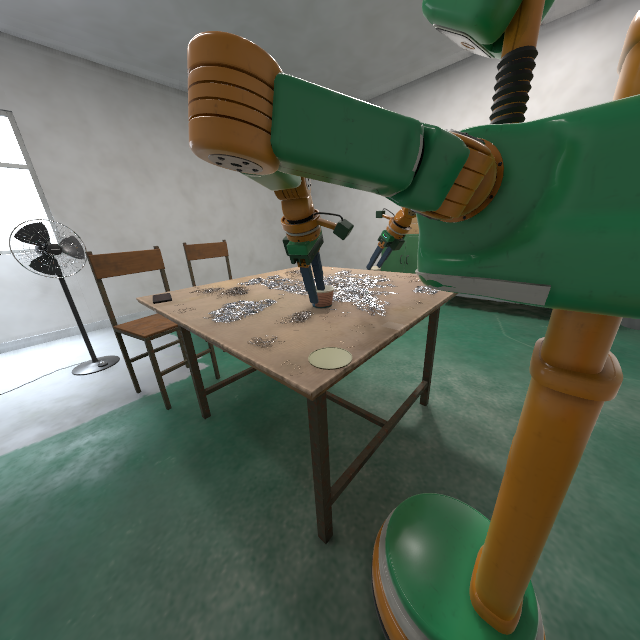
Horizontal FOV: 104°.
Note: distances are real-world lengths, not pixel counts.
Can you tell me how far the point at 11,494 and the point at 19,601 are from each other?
55.7 centimetres

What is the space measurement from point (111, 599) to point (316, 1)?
377.8 cm

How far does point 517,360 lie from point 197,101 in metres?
2.440

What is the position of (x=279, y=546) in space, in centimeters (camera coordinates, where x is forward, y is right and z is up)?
(87.3, -14.2, -79.5)

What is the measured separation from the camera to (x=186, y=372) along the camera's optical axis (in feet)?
6.592

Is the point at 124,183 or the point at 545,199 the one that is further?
the point at 124,183

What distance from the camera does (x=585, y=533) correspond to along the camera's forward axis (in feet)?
2.836

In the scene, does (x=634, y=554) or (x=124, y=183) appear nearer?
(x=634, y=554)

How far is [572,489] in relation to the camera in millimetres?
1005

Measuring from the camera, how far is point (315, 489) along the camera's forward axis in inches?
31.65

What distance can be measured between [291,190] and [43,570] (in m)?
1.451

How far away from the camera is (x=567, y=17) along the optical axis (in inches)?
91.65

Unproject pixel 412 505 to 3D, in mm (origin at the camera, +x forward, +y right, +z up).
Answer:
(790, 294, -590)

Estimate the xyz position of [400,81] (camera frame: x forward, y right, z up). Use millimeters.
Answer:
(3274, 1061, 3143)

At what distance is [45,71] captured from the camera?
7.885 feet

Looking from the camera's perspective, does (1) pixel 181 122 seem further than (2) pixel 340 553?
Yes

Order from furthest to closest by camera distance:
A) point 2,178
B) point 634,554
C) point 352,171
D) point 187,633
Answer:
point 2,178
point 634,554
point 187,633
point 352,171

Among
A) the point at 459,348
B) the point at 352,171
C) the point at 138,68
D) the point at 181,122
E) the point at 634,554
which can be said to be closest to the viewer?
the point at 352,171

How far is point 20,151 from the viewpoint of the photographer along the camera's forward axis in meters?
2.433

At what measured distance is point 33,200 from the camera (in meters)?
2.552

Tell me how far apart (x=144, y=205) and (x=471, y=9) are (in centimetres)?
390.6

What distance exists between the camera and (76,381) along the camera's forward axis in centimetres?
196.3

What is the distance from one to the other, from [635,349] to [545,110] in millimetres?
2491
